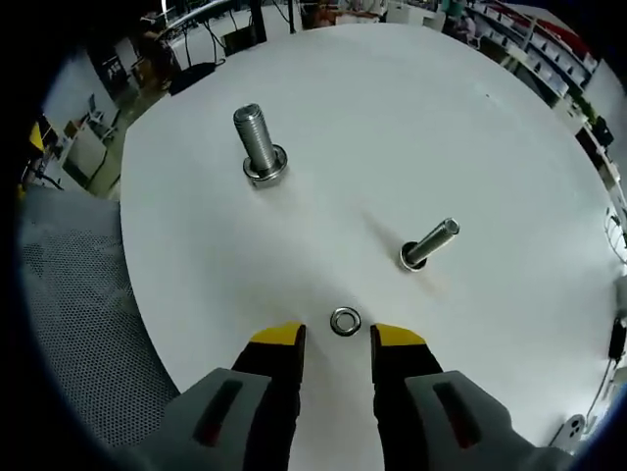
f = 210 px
A grasp on the washer requires a jaw opening of about 0.020 metres.
Seen from the camera, the washer lies at a depth of 0.127 metres.
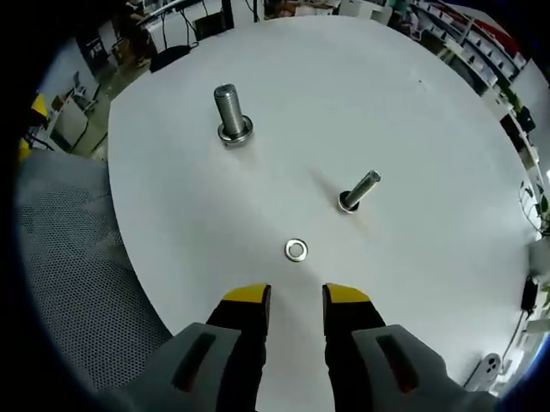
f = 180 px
A grasp on the loose washer requires a jaw opening of about 0.019 metres.
Seen from the camera, the thicker bolt lies at a depth of 0.137 metres.
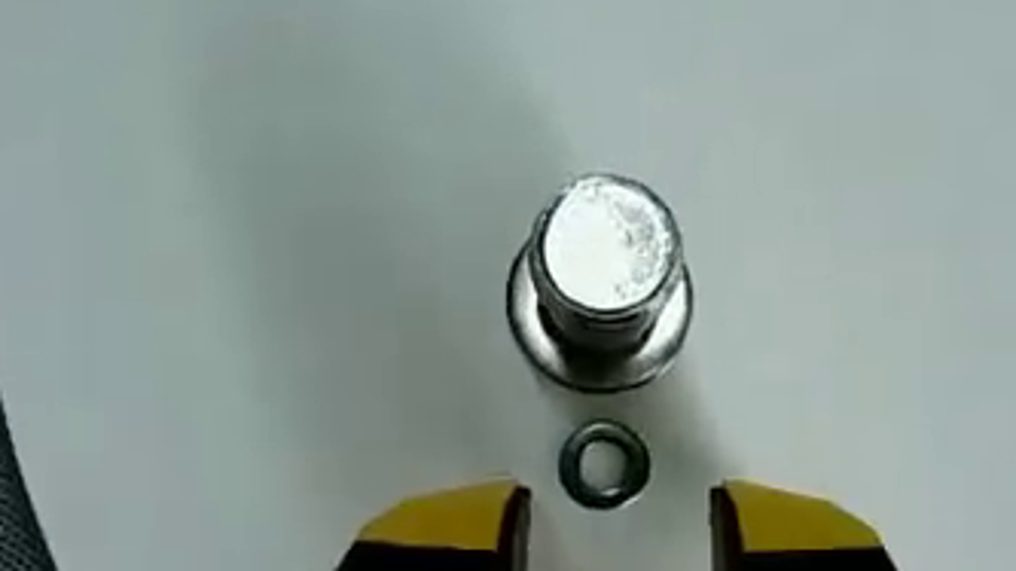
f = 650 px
A grasp on the small washer requires a jaw opening of about 0.019 metres.
Seen from the camera, the steel threaded stud lies at a depth of 0.077 metres.
